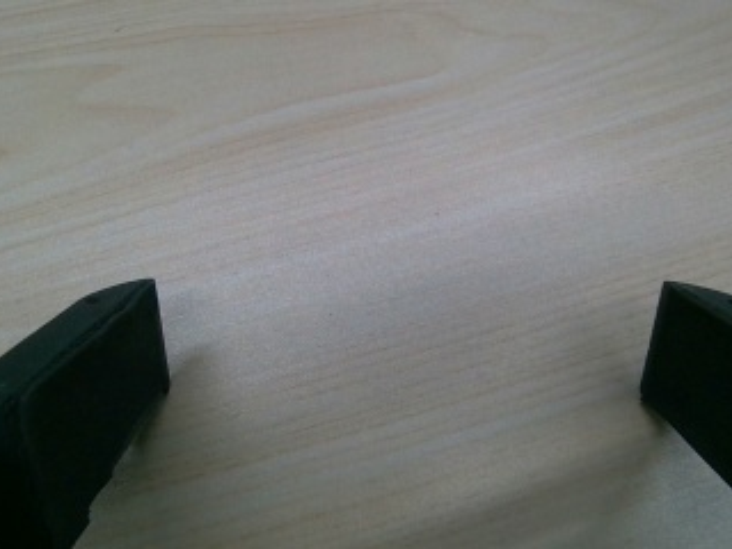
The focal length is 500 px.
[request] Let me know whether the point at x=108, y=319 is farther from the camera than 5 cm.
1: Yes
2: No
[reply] 1
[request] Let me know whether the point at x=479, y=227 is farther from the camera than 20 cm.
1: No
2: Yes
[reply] 1
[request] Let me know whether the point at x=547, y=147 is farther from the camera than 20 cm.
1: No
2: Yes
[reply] 1
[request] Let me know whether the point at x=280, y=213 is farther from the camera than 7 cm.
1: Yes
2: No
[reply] 1
